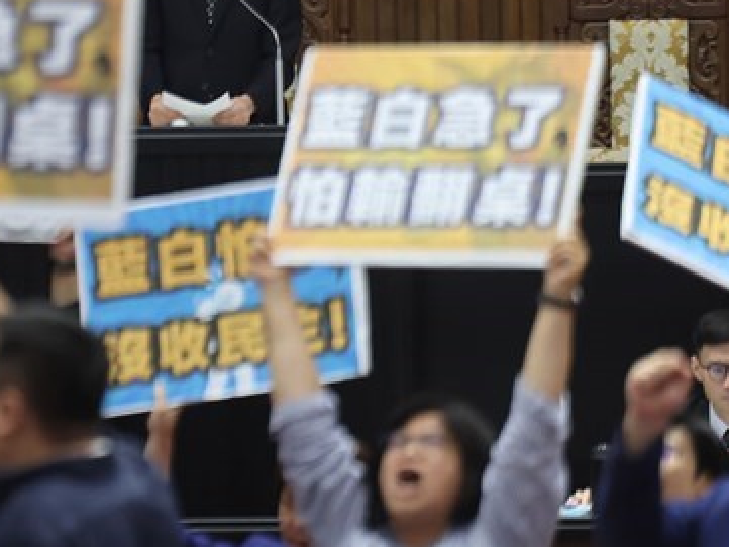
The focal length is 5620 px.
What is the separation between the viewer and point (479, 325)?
49.1ft

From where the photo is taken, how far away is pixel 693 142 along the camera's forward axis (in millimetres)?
9590

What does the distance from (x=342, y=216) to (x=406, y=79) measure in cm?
30

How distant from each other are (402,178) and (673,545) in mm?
895

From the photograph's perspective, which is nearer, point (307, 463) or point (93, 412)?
point (93, 412)

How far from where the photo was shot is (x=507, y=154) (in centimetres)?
910

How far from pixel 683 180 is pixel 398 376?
5.31m

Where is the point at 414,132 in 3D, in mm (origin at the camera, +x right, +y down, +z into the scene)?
(83, -233, 9272)

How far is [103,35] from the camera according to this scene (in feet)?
27.7

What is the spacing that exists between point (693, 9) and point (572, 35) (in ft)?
1.54

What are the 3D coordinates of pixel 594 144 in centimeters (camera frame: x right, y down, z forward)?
(84, -47, 2063)

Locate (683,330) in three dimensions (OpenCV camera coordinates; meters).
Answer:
(0.86, 0.15, 15.15)

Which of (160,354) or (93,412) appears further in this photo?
(160,354)

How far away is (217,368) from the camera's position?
1100 centimetres

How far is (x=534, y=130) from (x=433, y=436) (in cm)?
69

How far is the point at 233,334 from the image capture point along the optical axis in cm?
1109

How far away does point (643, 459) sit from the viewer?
8.38m

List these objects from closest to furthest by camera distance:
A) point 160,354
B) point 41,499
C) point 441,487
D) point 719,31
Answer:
1. point 41,499
2. point 441,487
3. point 160,354
4. point 719,31

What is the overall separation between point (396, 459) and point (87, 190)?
2.26 ft

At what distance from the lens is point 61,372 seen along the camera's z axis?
728cm

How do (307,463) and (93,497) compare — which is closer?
(93,497)

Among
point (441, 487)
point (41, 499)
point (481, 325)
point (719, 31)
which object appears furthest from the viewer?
point (719, 31)

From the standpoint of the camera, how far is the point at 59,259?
12923 millimetres
